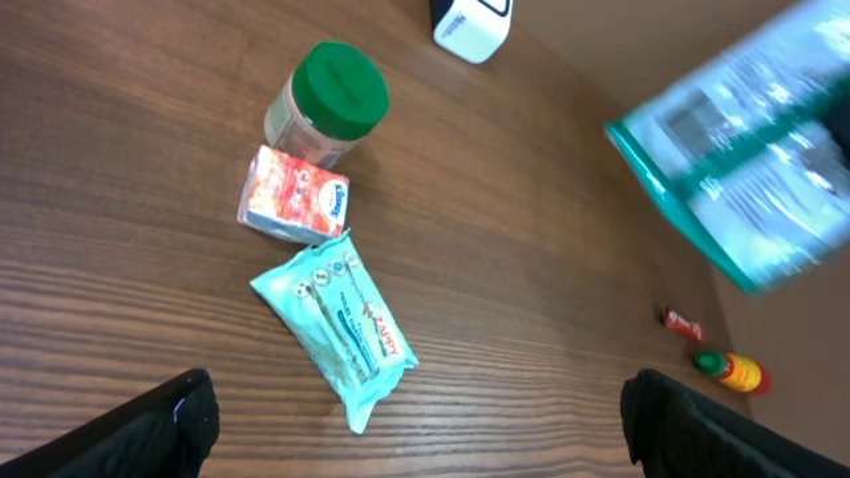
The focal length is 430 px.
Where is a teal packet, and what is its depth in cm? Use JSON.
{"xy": [320, 292], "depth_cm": 29.5}
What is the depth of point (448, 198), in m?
0.451
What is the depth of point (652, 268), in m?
0.710
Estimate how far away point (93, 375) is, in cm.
22.9
